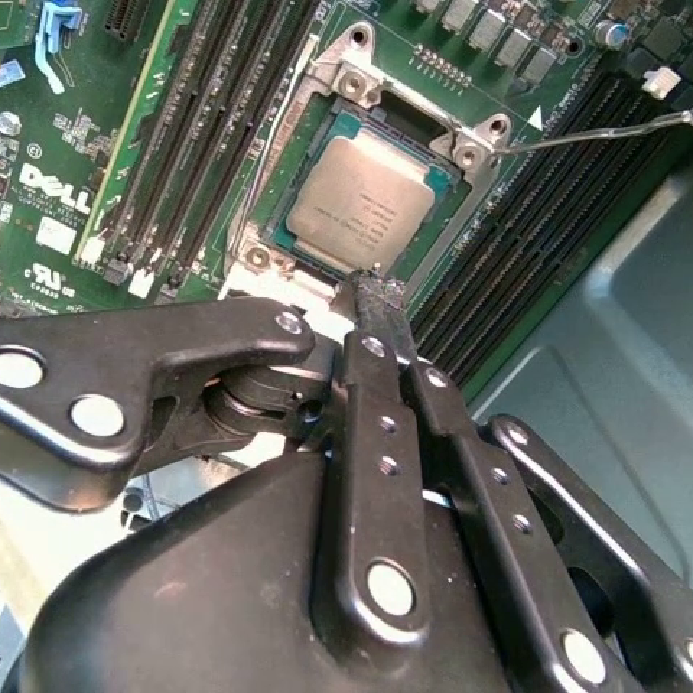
Q: Quick check: width of the cpu? [cm]
A: 4.3 centimeters
